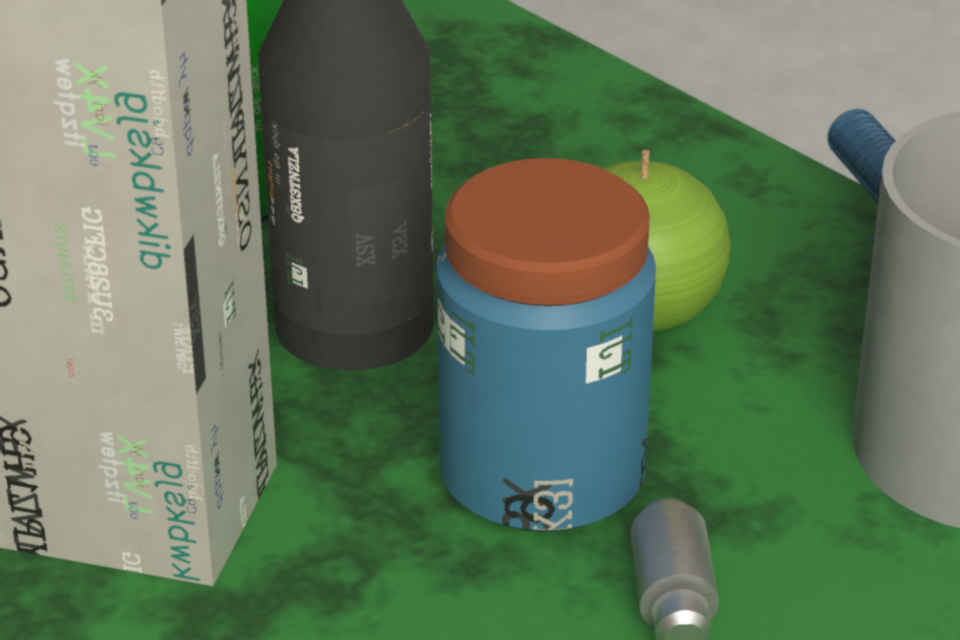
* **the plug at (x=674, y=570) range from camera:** 68.1 centimetres
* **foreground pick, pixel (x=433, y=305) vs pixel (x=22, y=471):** pixel (x=22, y=471)
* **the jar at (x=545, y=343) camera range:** 68.0 centimetres
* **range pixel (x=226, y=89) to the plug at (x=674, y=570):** 18.6 centimetres
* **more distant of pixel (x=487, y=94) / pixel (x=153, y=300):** pixel (x=487, y=94)
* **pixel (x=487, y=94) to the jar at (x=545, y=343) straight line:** 28.2 centimetres
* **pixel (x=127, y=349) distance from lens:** 66.4 centimetres
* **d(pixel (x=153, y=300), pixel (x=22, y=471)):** 8.5 centimetres
